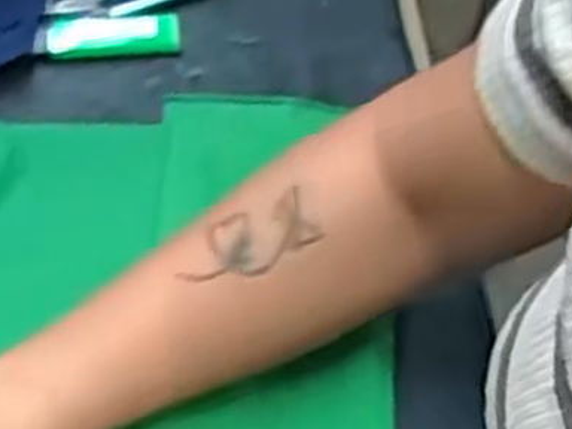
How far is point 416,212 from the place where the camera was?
43.3cm

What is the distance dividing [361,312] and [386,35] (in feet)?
0.715

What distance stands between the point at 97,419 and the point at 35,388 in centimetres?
2.8

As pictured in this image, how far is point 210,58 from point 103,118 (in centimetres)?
7.1

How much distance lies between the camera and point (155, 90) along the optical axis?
59.4 cm

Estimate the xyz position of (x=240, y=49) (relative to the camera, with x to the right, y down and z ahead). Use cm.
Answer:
(-2.5, -8.7, 61.2)

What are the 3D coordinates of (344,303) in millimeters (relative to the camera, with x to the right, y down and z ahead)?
(22, 34, 445)

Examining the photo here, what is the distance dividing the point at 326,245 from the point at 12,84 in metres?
0.231

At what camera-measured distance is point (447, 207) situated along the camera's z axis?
0.433 meters

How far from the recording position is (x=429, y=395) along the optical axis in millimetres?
511

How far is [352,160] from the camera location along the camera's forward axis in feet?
1.417

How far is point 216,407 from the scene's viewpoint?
0.486 metres

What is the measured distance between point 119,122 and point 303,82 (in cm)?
10.5

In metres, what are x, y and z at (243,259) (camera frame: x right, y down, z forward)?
(-0.016, 0.017, 0.438)

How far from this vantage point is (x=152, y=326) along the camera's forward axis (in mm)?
436

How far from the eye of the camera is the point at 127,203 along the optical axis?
544 millimetres

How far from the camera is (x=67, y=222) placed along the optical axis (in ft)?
1.788

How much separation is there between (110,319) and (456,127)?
0.146m
